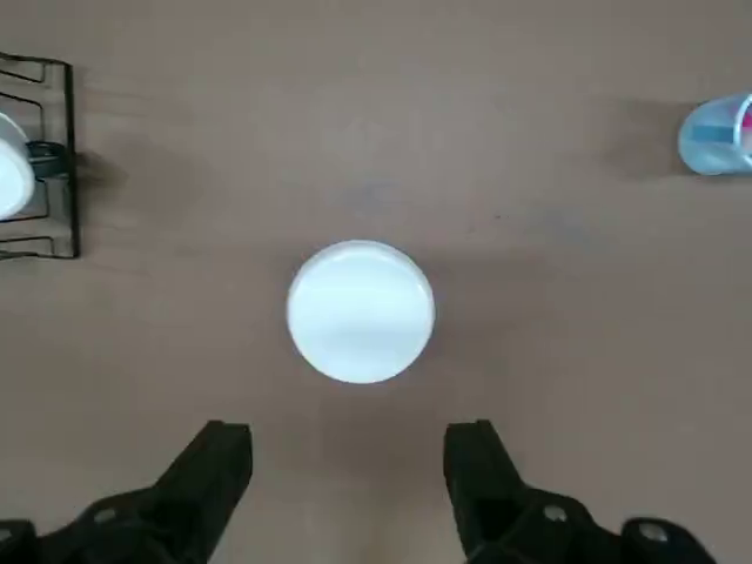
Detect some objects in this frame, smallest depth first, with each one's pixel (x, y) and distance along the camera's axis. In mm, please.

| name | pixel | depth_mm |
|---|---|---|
| white cup | [17, 175] | 419 |
| blue plastic cup | [711, 142] | 482 |
| black wire rack | [41, 89] | 521 |
| white round plate | [358, 311] | 538 |

